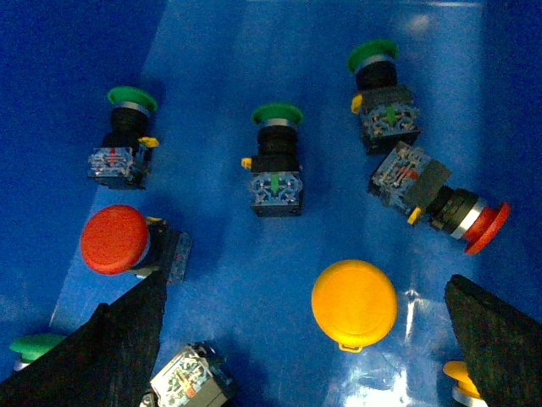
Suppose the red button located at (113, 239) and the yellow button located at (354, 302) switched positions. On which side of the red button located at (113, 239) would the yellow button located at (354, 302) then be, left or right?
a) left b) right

a

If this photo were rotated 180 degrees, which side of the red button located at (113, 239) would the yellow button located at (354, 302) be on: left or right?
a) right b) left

b

